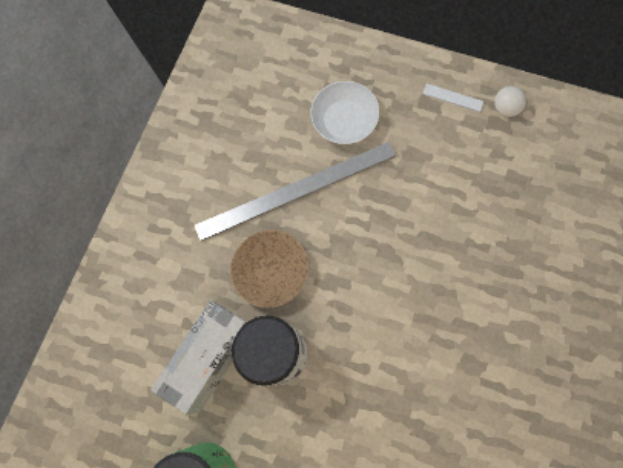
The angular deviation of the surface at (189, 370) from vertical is 90°.
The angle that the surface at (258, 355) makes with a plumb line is 90°.
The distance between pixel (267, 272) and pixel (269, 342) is 14.5 cm.
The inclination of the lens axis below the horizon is 76°.
